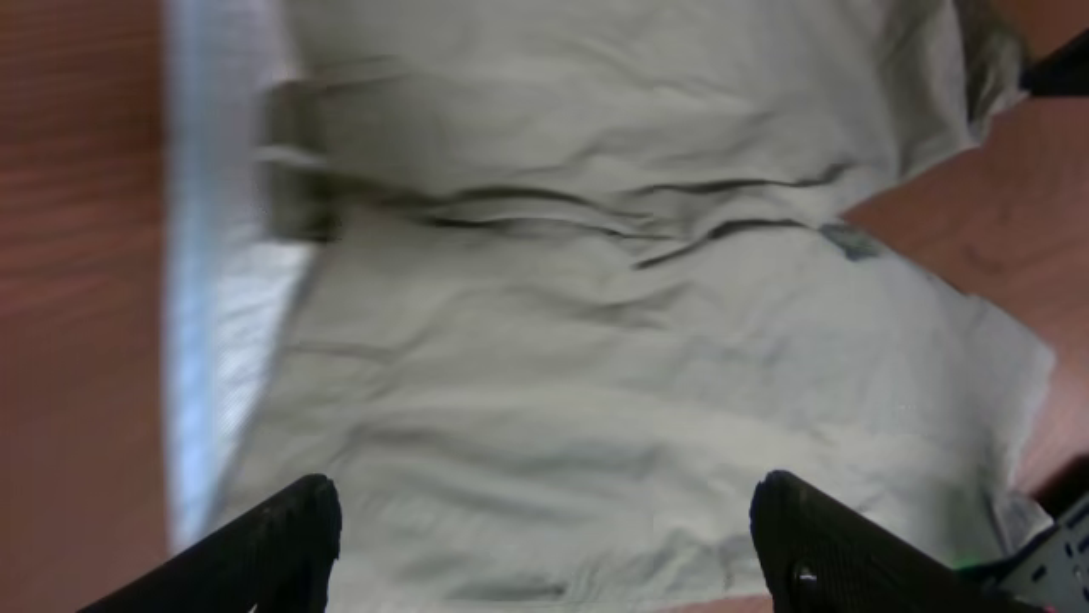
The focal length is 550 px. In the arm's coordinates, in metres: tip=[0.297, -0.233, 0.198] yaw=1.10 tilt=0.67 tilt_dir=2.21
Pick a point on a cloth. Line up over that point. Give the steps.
Cloth: pixel (596, 341)
Where the gripper would land: (415, 421)
Offset right in the image ≈ 0.103 m
Offset up in the image ≈ 0.045 m
Image right, in the arm's axes = (cos(yaw), sin(yaw)) = (cos(1.10), sin(1.10)) = (0.454, 0.891)
Image up, in the arm's axes = (-sin(yaw), cos(yaw)) = (-0.891, 0.454)
Move = offset right · image right + offset up · image up = 0.103 · (0.454, 0.891) + 0.045 · (-0.891, 0.454) = (0.007, 0.112) m
Goal = tip + move = (0.297, -0.233) + (0.007, 0.112) = (0.304, -0.121) m
Length of the move = √(0.007² + 0.112²) = 0.112 m
Lined up already (within 0.02 m)? 0.112 ≥ 0.02, so no
